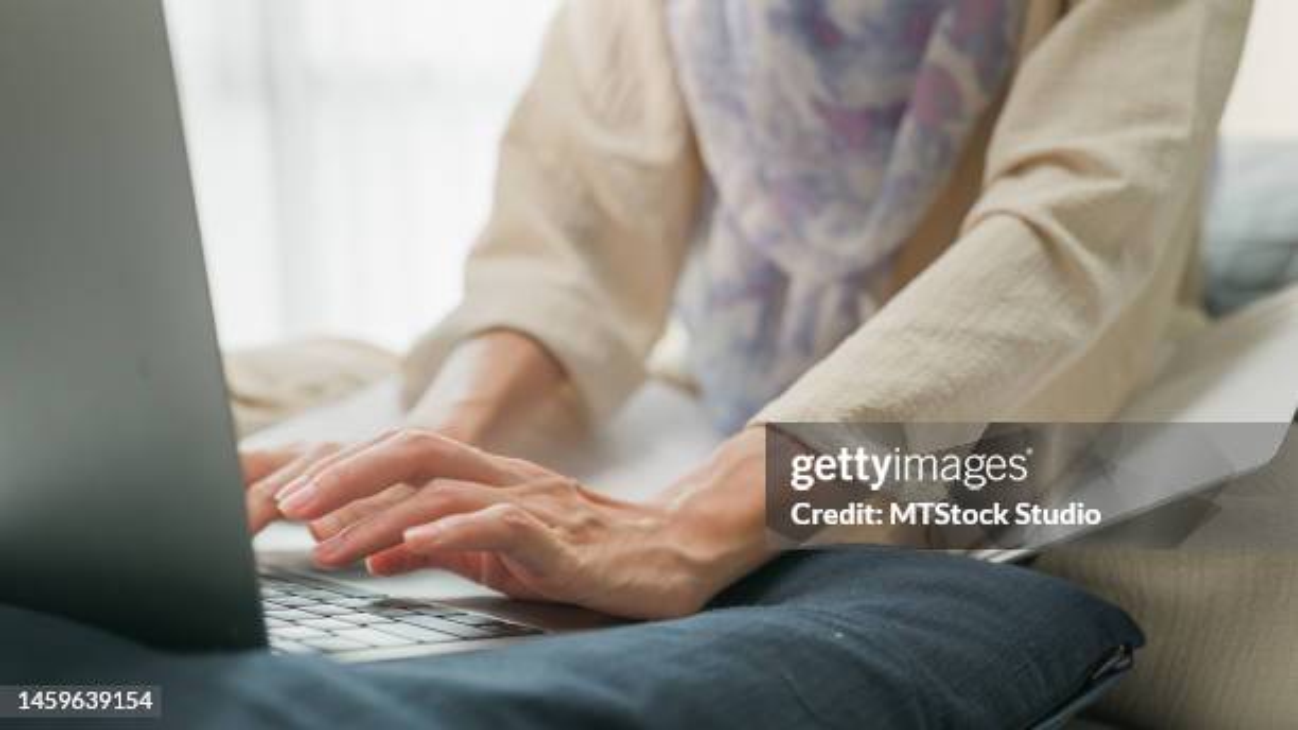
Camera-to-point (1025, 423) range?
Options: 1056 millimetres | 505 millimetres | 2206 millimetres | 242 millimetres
1056 millimetres
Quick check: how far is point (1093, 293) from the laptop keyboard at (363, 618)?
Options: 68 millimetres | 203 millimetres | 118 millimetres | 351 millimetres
351 millimetres
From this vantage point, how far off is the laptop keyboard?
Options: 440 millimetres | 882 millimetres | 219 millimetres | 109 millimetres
882 millimetres
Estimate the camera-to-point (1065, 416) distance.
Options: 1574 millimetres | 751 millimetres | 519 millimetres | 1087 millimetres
1087 millimetres
